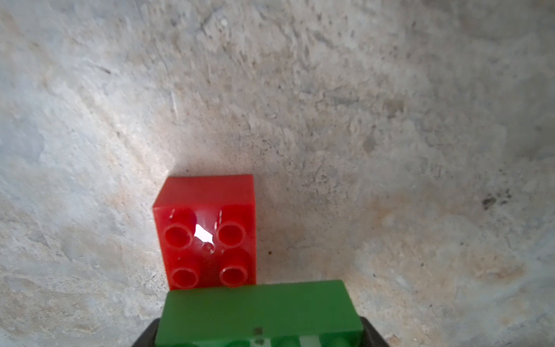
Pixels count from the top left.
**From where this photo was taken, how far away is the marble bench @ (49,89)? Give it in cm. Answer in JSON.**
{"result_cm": 7.7}

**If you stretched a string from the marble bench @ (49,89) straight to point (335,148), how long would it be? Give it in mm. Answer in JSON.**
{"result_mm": 95}

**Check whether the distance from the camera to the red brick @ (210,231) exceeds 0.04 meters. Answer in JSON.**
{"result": true}

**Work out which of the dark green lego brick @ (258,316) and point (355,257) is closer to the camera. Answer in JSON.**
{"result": "dark green lego brick @ (258,316)"}

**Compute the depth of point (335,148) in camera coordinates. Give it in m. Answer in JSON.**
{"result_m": 0.098}

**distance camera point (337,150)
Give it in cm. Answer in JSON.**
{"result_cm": 9.8}

